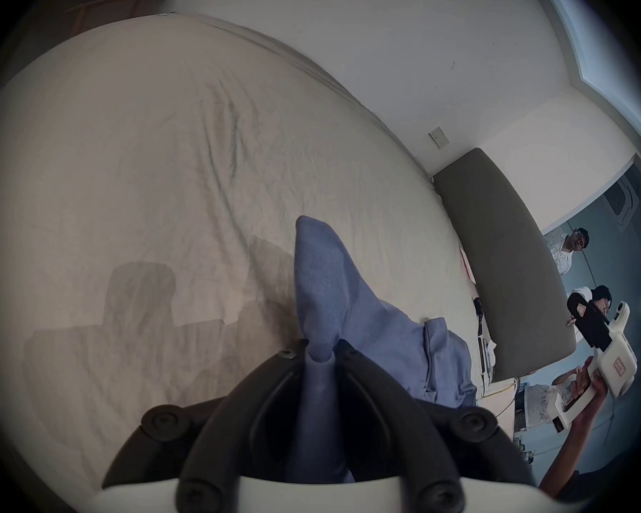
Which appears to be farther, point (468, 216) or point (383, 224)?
point (468, 216)

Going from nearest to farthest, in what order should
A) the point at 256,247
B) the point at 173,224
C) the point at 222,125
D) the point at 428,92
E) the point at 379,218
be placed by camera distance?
the point at 173,224, the point at 256,247, the point at 222,125, the point at 379,218, the point at 428,92

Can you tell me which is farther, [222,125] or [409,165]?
[409,165]

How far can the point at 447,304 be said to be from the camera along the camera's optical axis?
0.44 meters

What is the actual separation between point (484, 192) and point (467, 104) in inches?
24.49

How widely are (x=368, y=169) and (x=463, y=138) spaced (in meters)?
1.33

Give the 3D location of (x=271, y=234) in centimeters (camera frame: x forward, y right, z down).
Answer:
(18.5, -4.6, -2.0)

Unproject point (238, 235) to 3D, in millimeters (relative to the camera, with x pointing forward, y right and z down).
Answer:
(162, -70, -18)

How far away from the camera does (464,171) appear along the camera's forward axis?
3.765 ft

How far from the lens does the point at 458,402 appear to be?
0.26 m

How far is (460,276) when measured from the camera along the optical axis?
68.6 centimetres

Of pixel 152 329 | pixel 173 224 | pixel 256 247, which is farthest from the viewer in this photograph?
pixel 256 247

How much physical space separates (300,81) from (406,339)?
72.8 cm

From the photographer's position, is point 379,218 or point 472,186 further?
point 472,186

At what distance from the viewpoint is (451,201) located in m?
1.20

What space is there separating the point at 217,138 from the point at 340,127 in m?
0.39

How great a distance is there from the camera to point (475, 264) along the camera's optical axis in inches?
37.91

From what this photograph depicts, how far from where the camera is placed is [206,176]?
16.0cm

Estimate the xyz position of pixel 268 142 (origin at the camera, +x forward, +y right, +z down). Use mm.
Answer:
(241, -71, -154)

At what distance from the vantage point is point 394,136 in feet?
3.54

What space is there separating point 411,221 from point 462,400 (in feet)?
1.46

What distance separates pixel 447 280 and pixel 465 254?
720mm

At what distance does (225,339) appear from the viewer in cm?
12.1
